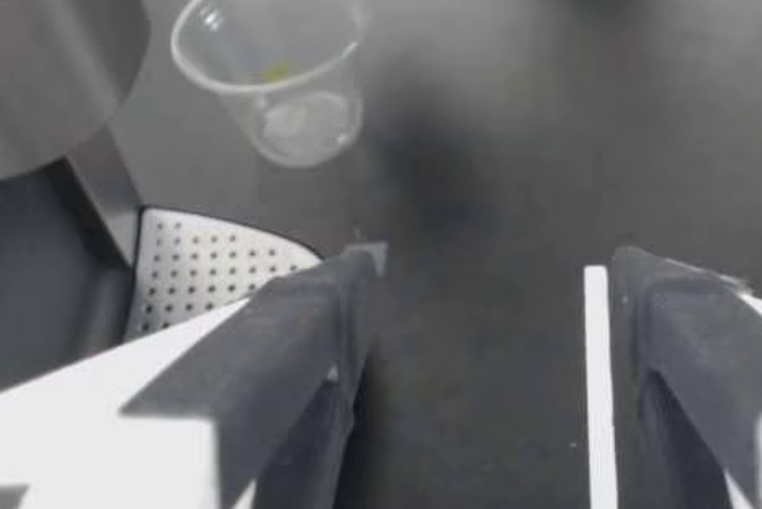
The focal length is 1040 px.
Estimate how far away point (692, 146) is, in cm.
50.0
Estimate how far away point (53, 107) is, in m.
0.26
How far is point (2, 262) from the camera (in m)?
0.37
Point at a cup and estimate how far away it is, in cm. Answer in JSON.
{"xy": [277, 58], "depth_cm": 53.9}
